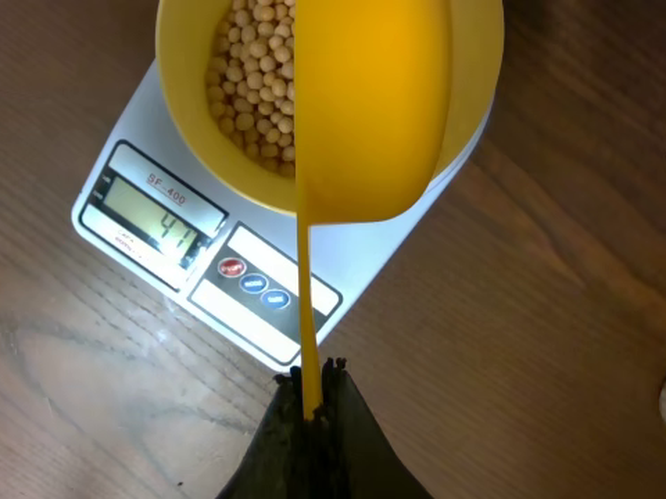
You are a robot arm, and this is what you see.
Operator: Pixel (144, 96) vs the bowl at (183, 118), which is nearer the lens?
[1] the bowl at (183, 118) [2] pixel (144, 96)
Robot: [1]
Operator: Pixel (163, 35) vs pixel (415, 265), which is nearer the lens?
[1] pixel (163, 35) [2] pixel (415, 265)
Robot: [1]
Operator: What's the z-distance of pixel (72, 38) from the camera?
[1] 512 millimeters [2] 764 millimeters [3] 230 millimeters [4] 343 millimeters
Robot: [3]
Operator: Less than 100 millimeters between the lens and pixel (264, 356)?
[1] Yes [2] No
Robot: [2]
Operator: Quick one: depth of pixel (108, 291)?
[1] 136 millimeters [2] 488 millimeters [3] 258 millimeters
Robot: [3]
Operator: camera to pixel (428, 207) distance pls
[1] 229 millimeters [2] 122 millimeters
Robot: [1]
